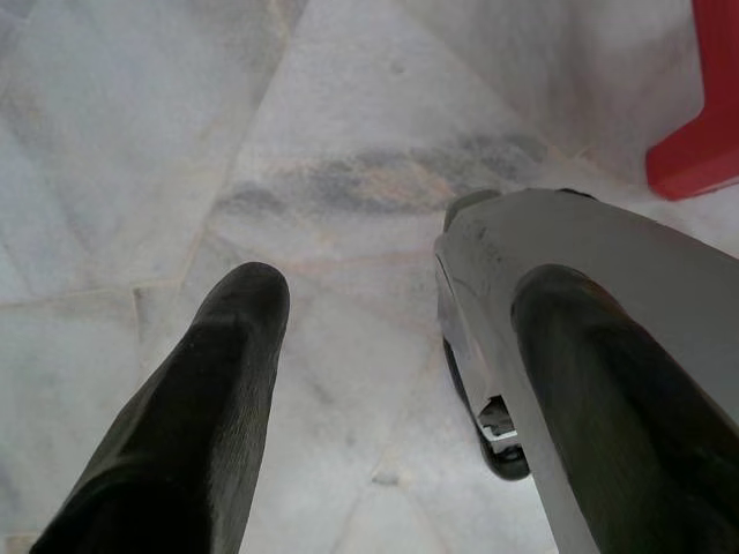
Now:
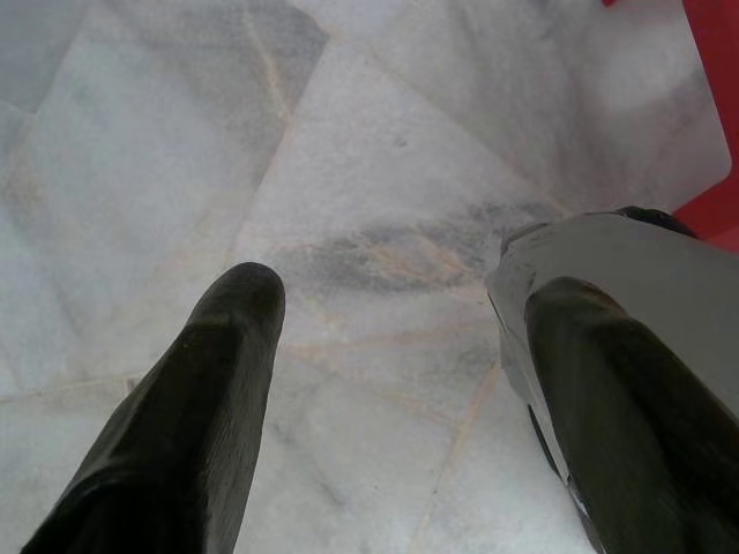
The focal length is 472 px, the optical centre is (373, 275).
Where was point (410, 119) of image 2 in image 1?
[408, 45]
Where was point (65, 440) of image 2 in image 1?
[77, 341]
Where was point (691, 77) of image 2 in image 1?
[682, 16]
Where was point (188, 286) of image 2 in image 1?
[190, 203]
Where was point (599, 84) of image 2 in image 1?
[594, 19]
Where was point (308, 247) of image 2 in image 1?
[306, 169]
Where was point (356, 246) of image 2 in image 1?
[350, 169]
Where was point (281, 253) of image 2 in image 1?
[279, 173]
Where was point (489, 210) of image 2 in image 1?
[478, 140]
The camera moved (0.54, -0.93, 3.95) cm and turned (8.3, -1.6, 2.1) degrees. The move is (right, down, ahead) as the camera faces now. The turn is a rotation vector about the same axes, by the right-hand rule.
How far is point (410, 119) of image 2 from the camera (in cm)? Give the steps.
Same point in image 1: (408, 45)
Lens distortion: small
Without the rotation = (408, 45) rotated by (-8.3, 1.6, -2.1) degrees = (412, 123)
Parallax in y = 123 - 119 = 4 px, too small to triangulate
Depth: about 50.5 cm
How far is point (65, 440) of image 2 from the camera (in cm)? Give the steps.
Same point in image 1: (77, 341)
Lens distortion: small
Without the rotation = (77, 341) rotated by (-8.3, 1.6, -2.1) degrees = (90, 422)
Parallax in x = 90 - 65 = 25 px
Pixels from centre = 90 - 373 = -283 px
Depth = (focal length * move right - pixels from centre * move ahead) / parallax = (472 * 0.54 - (-283) * 3.95) / 25 = (254.88 - (-1117.85)) / 25 = 1372.73 / 25 = 54.9 cm
